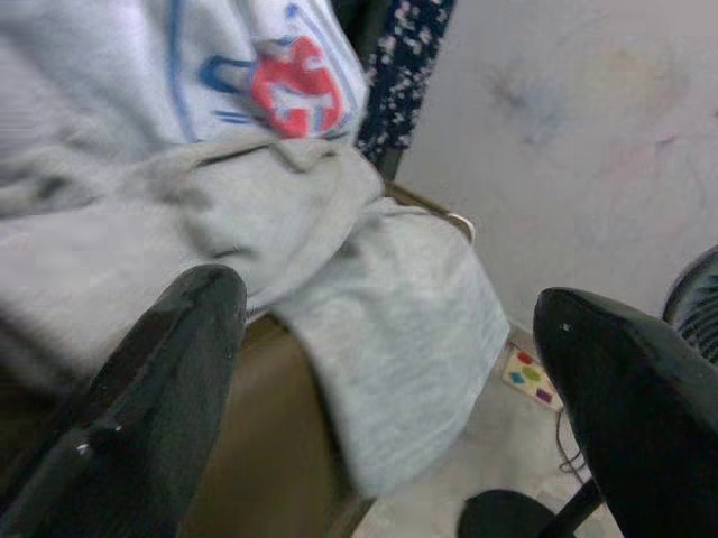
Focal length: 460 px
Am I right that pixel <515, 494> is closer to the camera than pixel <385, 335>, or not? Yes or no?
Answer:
no
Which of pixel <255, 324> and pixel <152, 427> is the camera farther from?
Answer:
pixel <255, 324>
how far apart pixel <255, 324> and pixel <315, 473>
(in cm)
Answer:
8.6 cm
